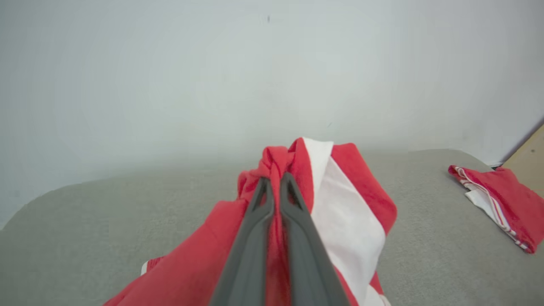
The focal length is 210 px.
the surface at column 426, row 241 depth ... 12.4 in
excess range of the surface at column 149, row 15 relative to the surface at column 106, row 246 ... 3.6 in
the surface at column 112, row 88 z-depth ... 15.7 in
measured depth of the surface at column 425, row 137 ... 30.8 in
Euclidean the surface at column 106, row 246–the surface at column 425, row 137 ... 37.8 in
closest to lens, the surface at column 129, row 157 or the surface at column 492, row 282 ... the surface at column 492, row 282
